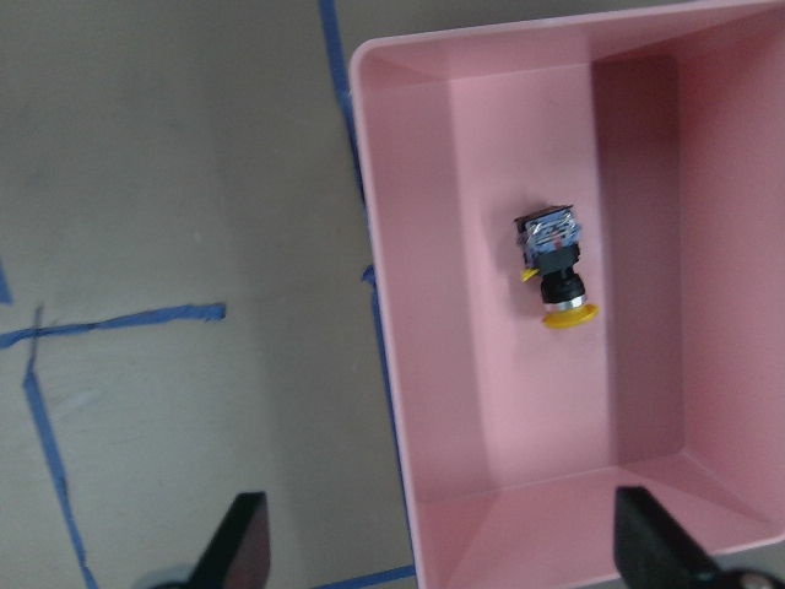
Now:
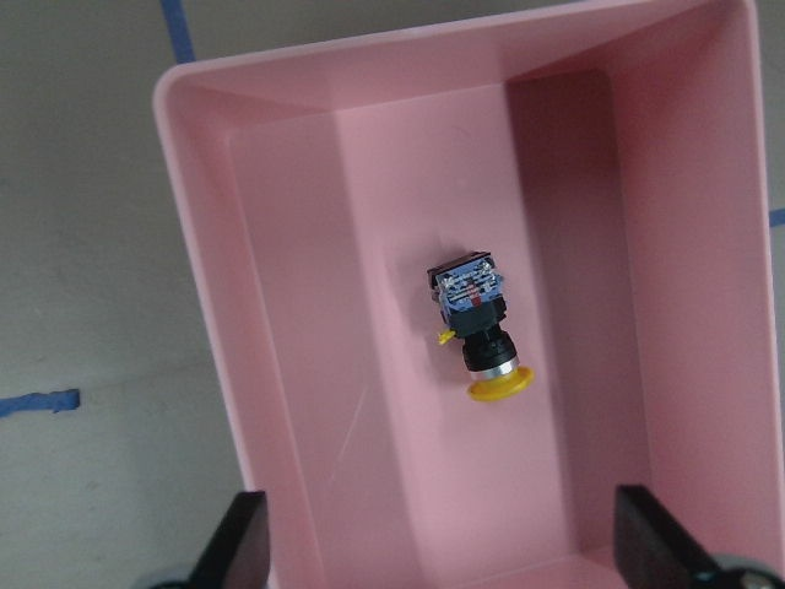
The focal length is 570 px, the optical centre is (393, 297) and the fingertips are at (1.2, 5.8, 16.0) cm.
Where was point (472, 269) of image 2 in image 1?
[557, 218]
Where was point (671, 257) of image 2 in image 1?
[719, 218]
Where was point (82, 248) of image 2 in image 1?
[236, 185]
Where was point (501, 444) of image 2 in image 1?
[562, 368]
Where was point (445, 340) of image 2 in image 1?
[528, 277]
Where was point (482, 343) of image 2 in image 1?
[559, 281]
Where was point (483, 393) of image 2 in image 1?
[555, 322]
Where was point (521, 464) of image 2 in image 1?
[578, 386]
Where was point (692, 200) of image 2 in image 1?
[742, 171]
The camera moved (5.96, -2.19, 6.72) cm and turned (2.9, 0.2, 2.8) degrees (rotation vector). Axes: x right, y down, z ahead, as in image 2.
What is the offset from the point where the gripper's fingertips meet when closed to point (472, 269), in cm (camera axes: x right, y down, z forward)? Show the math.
In image 1: (557, 218)
Lens distortion: small
Corrected for the turn = (557, 218) rotated by (-2.9, -0.2, -2.8) degrees = (551, 239)
Disparity in x = 551 − 472 = 79 px
Pixels from centre = 551 − 393 = 158 px
Depth = (focal length × move right − pixels from centre × move ahead) / disparity = (570 × 5.96 − 158 × 6.72) / 79 = (3397.2 − 1061.76) / 79 = 2335.44 / 79 = 29.6 cm
Right of the camera = (x − centre x) × depth / focal length = (472 − 393) × 29.6 / 570 = 4.1 cm
Down from the camera = (y − centre y) × depth / focal length = (269 − 297) × 29.6 / 570 = -1.5 cm
Offset = (right, down, depth) − fingertips = (4.1, -1.5, 29.6) − (1.2, 5.8, 16.0) = (2.9, -7.3, 13.6) cm
If I closed now, would that point be between the fingertips? no
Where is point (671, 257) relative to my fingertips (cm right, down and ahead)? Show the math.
In image 1: (719, 218)
Lens distortion: small
Corrected for the turn = (719, 218) rotated by (-2.9, -0.2, -2.8) degrees = (711, 232)
Disparity in x = 711 − 671 = 40 px
Pixels from centre = 711 − 393 = 318 px
Depth = (focal length × move right − pixels from centre × move ahead) / disparity = (570 × 5.96 − 318 × 6.72) / 40 = (3397.2 − 2136.96) / 40 = 1260.24 / 40 = 31.5 cm
Right of the camera = (x − centre x) × depth / focal length = (671 − 393) × 31.5 / 570 = 15.4 cm
Down from the camera = (y − centre y) × depth / focal length = (257 − 297) × 31.5 / 570 = -2.2 cm
Offset = (right, down, depth) − fingertips = (15.4, -2.2, 31.5) − (1.2, 5.8, 16.0) = (14.2, -8.0, 15.5) cm
If I closed now, would that point be between the fingertips? no
